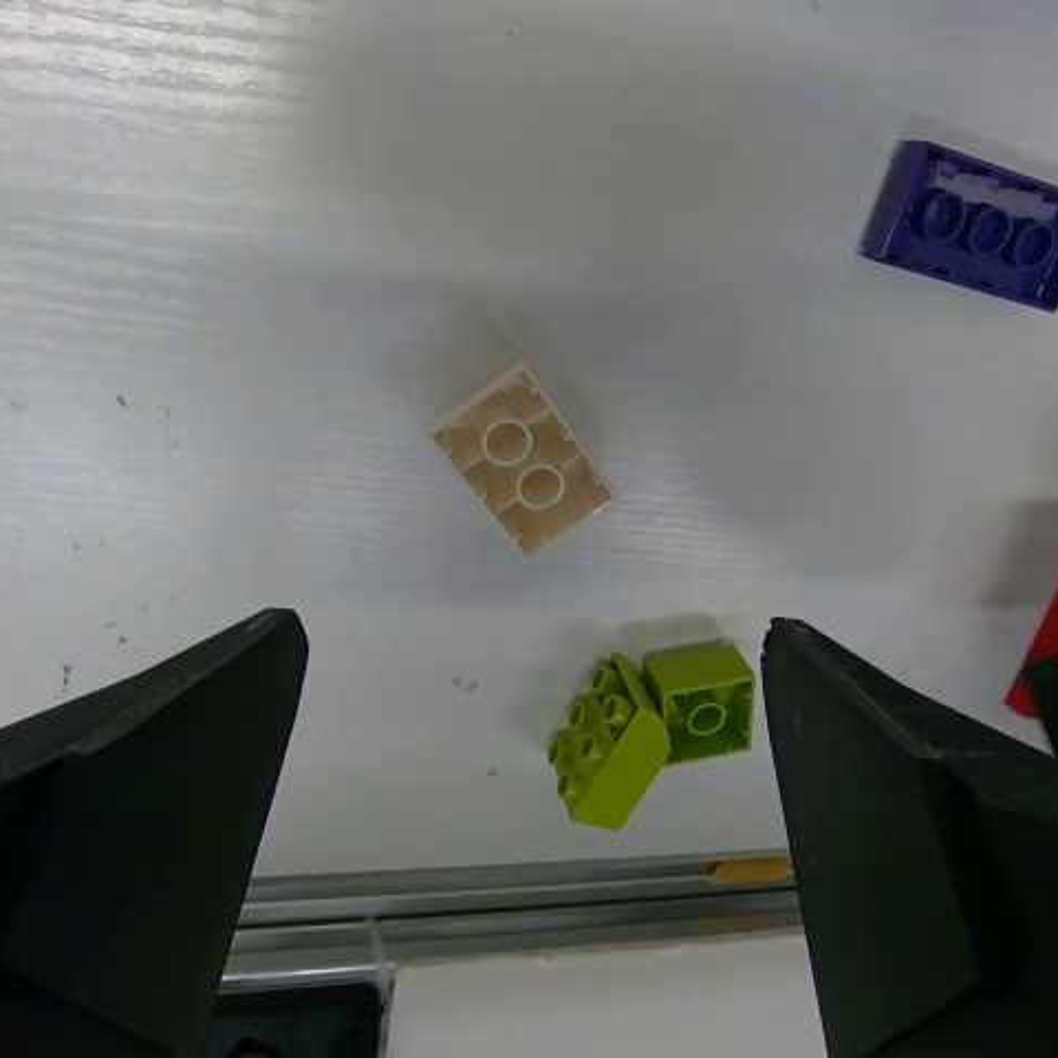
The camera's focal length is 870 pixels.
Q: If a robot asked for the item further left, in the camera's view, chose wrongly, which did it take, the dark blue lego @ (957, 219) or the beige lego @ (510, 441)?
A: the dark blue lego
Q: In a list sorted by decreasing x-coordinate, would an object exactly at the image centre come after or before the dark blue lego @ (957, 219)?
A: after
